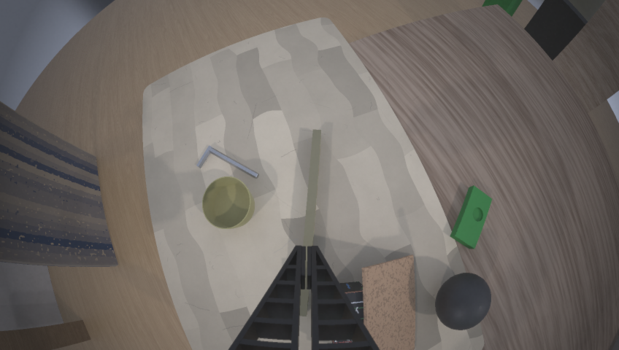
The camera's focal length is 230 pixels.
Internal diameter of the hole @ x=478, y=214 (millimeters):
18
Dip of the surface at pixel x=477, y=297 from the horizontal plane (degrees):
21
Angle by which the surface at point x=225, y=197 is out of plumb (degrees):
90
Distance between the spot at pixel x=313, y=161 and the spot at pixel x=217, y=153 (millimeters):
124
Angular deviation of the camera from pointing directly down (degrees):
16
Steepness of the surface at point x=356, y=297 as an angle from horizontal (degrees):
0
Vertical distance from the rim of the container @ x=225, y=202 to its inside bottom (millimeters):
24
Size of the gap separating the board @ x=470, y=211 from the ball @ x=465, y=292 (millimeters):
35
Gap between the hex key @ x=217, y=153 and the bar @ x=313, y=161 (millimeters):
61
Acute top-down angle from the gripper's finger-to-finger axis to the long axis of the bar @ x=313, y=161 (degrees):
86
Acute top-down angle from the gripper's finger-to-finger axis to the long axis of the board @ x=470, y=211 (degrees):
58
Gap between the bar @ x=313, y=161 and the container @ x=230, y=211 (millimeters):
59
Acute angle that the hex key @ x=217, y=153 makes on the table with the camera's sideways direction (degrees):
29
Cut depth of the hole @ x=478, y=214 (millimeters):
4
